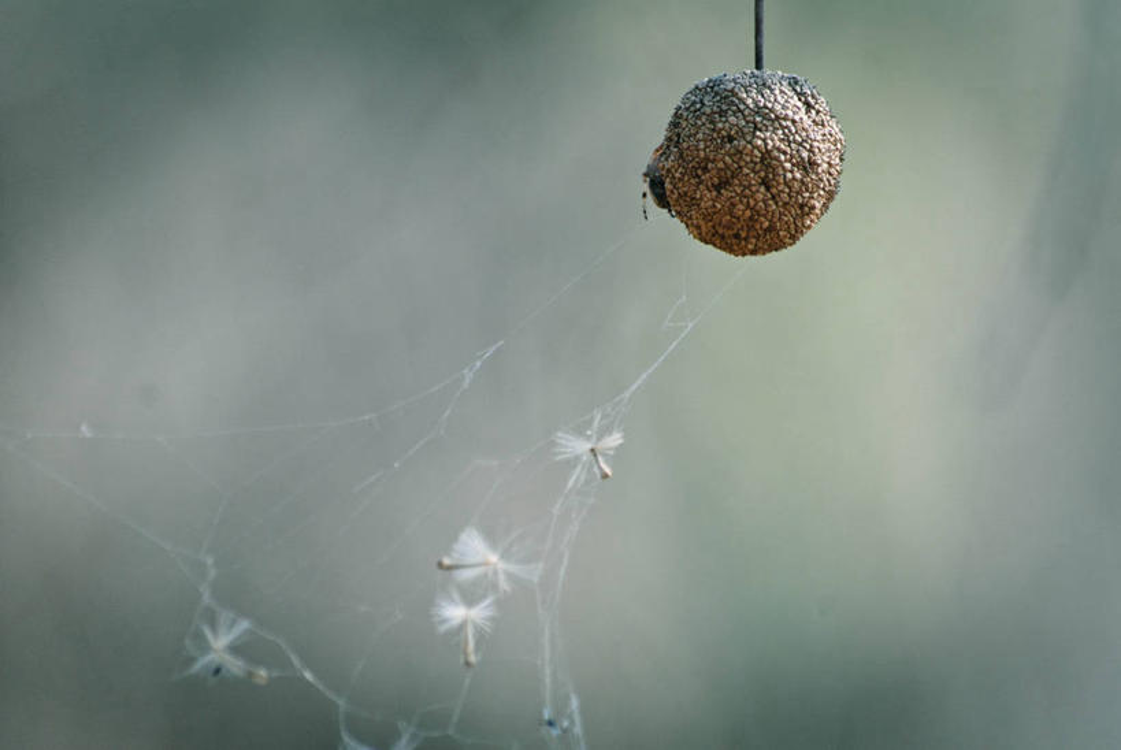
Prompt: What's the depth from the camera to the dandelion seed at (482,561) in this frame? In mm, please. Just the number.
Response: 204

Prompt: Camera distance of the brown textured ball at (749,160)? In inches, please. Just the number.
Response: 6.6

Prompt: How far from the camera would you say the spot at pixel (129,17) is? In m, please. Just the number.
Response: 0.231

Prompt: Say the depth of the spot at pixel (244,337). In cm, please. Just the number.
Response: 24.3

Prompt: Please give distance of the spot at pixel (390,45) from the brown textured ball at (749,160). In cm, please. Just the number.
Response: 10.5

